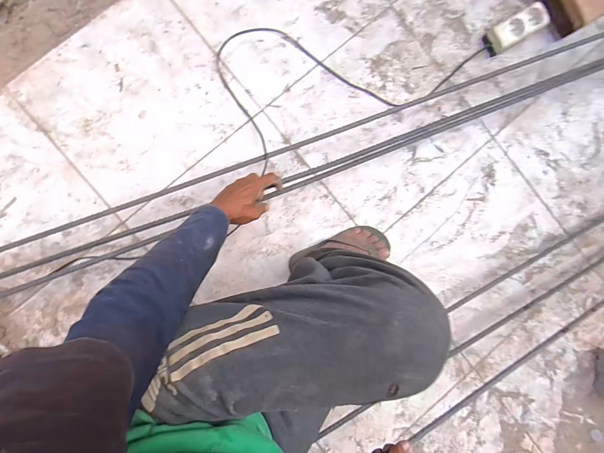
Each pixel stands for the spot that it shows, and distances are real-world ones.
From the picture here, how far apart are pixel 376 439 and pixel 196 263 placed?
65.3 centimetres

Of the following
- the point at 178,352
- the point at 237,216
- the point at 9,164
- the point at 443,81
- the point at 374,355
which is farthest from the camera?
the point at 443,81

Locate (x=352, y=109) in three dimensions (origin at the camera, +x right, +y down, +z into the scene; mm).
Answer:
(117, -273, 763)

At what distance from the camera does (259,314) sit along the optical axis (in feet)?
1.07

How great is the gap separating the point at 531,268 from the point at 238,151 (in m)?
0.78

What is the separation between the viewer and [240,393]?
294mm

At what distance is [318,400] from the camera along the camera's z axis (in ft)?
0.93

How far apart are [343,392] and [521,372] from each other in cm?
79.6

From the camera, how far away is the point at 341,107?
2.497 feet

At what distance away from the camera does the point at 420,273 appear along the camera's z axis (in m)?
0.80

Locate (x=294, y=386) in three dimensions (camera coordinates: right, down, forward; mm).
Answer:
(-7, 142, 284)

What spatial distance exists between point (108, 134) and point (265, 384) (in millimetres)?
663

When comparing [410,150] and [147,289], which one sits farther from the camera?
[410,150]

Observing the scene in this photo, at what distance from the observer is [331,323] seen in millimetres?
287

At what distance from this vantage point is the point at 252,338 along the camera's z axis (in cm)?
30.6

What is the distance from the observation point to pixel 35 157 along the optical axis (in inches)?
26.48

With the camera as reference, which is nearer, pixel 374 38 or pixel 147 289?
pixel 147 289

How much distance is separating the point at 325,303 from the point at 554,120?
89.3 centimetres

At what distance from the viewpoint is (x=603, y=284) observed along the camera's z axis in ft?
2.82

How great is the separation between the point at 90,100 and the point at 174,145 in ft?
0.67

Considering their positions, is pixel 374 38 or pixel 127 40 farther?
pixel 374 38

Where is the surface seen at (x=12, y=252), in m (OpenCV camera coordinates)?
(-0.617, 0.056, 0.657)

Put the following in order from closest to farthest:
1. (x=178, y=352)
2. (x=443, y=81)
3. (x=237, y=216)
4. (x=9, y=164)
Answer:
(x=178, y=352)
(x=237, y=216)
(x=9, y=164)
(x=443, y=81)
